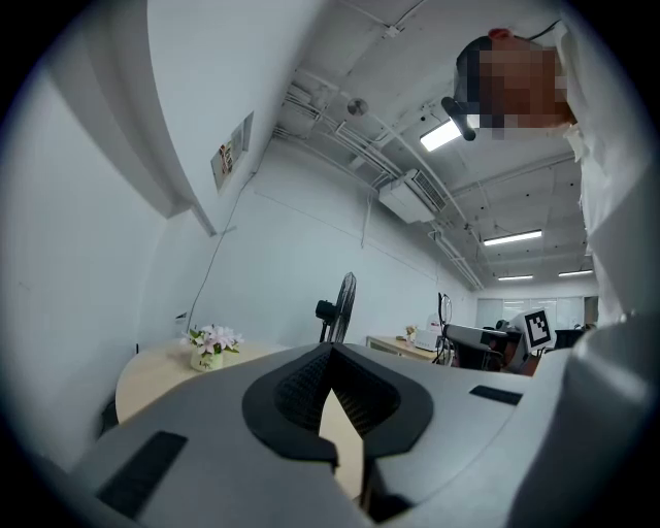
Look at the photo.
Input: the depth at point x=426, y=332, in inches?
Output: 70.8in
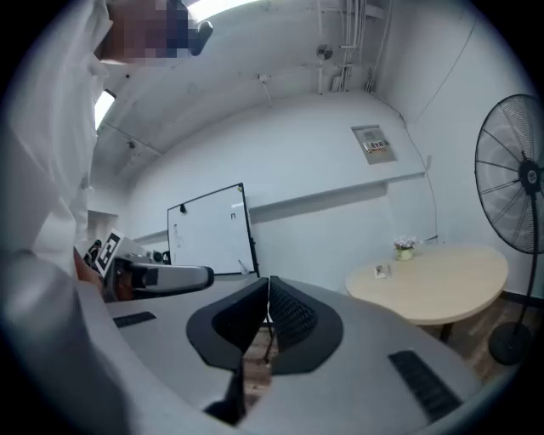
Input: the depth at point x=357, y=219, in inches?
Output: 50.4in
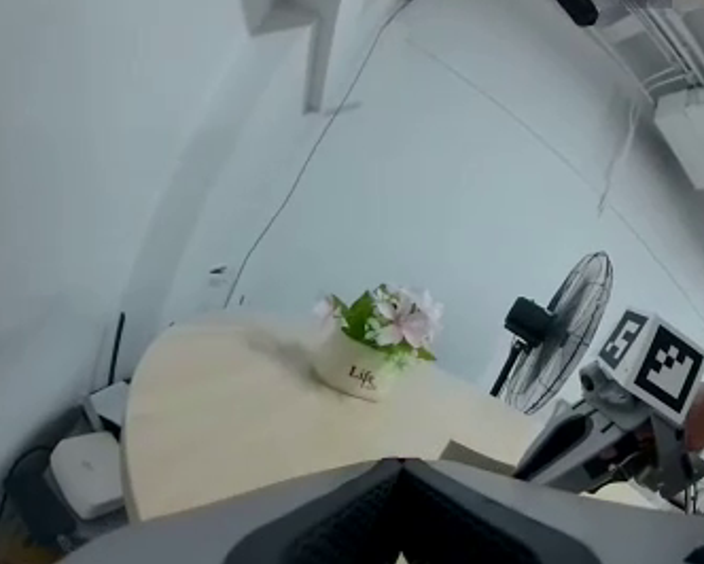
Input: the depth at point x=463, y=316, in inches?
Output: 68.1in
